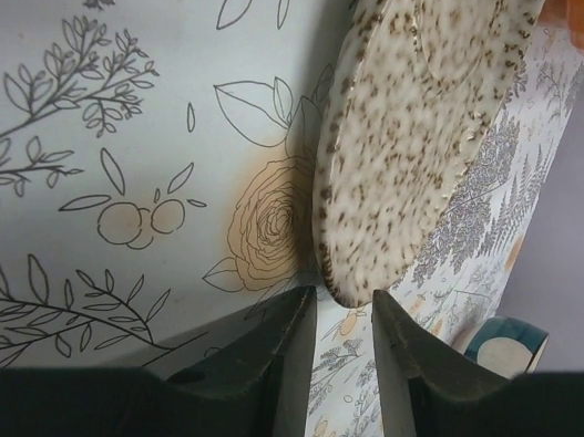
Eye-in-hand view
**Measure the gap from the fingertips to the beige speckled round plate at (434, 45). In centimetres, please. Format: JSON**
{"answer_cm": 9.1}

